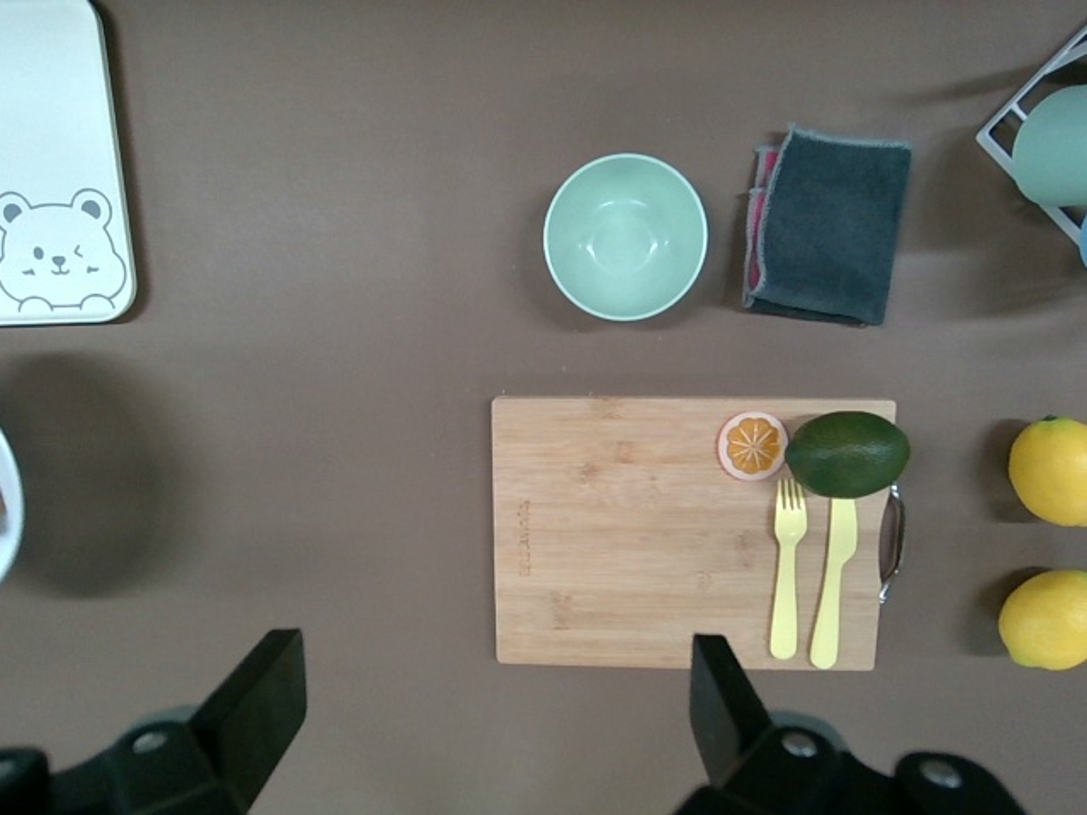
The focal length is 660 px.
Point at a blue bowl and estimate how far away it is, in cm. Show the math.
Position in the image: (624, 228)
Edges: (625, 153), (625, 320)
Size in pixels = 320 - 153 = 167 px
Real size ≈ 12.3 cm
Depth = focal length · real size / size in pixels = 660 · 12.3 / 167 = 48.6 cm
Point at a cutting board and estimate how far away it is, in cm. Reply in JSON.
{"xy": [632, 547], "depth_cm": 56.5}
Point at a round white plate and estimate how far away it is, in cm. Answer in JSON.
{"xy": [9, 474], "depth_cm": 54.0}
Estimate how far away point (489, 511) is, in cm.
58.0
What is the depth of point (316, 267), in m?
0.557
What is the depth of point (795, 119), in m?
0.517
